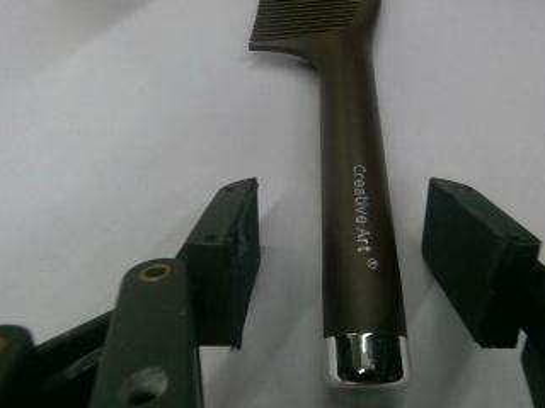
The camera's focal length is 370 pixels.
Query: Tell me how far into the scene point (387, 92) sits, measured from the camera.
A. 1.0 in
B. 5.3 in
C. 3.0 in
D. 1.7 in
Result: B
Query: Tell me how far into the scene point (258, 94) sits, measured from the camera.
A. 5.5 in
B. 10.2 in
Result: A
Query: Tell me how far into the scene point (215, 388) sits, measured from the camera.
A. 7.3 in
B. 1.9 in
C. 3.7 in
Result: C
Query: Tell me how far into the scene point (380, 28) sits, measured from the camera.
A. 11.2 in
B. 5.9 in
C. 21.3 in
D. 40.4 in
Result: B
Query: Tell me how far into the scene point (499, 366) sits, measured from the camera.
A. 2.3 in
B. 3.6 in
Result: B
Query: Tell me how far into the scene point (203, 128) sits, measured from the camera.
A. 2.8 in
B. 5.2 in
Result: B
